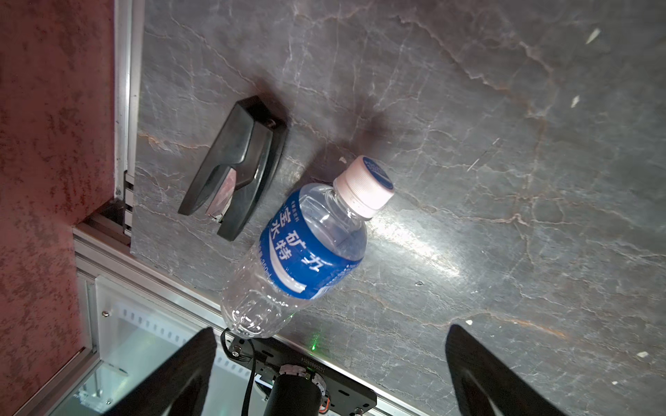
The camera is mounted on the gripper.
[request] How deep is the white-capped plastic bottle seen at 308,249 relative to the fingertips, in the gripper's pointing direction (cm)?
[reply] 4.4
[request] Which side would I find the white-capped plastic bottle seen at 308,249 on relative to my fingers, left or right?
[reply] left
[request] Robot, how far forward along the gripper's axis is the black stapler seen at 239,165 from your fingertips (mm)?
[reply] 88
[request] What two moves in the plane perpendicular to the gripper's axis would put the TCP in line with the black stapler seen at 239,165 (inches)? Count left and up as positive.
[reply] (2.4, 1.6)
